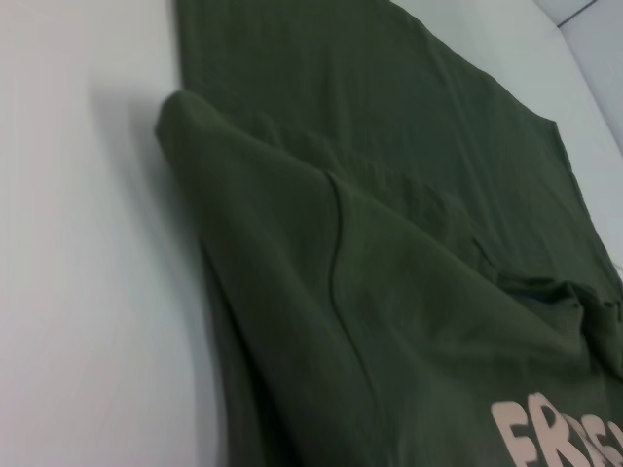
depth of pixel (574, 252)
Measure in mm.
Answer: 527 millimeters.
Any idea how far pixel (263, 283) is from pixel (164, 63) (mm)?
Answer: 115 millimeters.
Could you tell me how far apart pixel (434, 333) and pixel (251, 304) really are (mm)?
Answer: 122 millimeters.
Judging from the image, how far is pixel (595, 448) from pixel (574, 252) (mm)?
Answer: 207 millimeters.
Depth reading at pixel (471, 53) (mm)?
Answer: 596 millimeters.
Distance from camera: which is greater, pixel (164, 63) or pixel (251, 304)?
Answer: Pixel (164, 63).
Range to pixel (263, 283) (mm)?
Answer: 212 millimeters.
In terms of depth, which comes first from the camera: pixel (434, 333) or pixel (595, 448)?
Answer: Pixel (434, 333).
